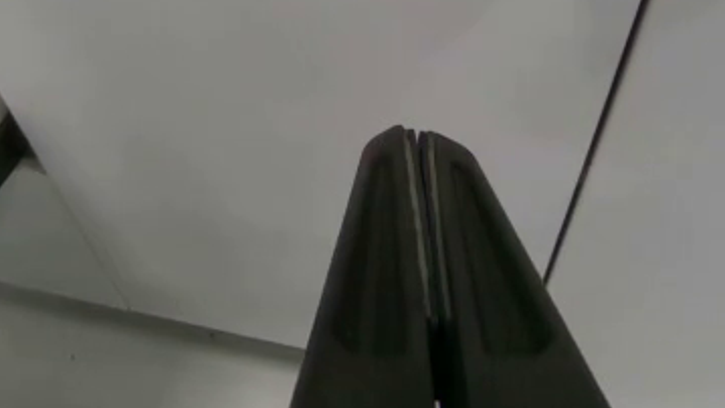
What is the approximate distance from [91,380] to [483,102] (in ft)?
1.97

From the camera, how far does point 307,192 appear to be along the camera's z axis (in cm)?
46.7

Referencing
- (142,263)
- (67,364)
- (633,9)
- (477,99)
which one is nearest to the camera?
(633,9)

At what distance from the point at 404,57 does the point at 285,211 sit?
178mm

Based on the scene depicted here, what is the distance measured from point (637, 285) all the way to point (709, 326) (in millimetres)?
74

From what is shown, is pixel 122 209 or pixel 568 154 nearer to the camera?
pixel 568 154

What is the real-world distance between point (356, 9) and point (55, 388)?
626 millimetres

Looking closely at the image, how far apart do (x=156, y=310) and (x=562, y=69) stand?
49.2cm

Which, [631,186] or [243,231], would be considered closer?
[631,186]

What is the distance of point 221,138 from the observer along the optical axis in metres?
0.44

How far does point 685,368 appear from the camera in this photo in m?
0.56

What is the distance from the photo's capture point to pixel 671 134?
361 mm

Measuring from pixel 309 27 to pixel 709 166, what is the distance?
0.24 m

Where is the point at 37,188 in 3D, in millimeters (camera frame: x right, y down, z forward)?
(-268, -12, 548)

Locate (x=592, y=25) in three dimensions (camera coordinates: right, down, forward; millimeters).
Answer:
(111, -86, 316)

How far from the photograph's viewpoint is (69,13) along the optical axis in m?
0.38

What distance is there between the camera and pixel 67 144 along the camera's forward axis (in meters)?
0.49

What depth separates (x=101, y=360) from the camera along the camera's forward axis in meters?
0.78

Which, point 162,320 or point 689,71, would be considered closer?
point 689,71

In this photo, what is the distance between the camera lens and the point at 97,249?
0.61 m

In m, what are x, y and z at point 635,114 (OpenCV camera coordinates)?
(0.148, -0.049, 0.356)

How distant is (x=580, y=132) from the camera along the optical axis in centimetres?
37.2

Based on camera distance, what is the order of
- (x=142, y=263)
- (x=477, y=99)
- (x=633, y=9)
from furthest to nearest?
(x=142, y=263), (x=477, y=99), (x=633, y=9)
